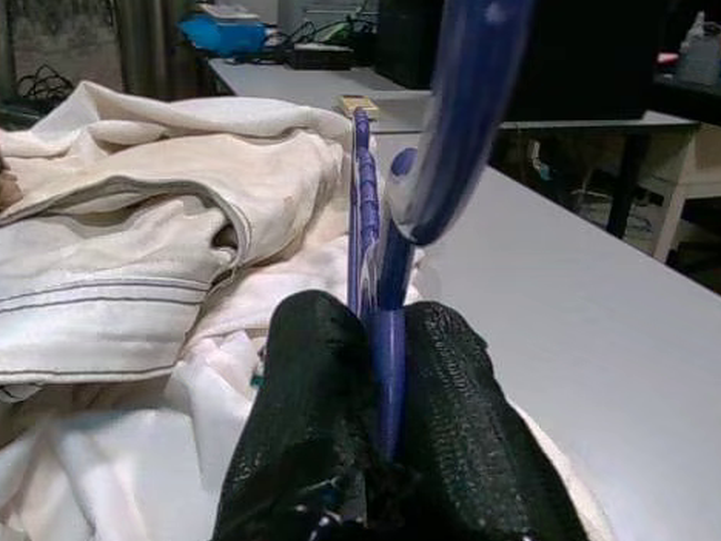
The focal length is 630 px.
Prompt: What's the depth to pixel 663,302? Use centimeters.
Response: Roughly 42.0 cm.

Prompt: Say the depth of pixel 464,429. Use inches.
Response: Roughly 2.6 in from the viewpoint.

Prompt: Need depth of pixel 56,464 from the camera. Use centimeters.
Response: Pixel 56,464 sits about 19.5 cm away.

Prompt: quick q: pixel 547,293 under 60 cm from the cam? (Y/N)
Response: Y

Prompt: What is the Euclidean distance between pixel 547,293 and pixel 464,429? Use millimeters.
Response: approx 366 mm

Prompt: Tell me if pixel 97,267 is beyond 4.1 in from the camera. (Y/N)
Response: Y

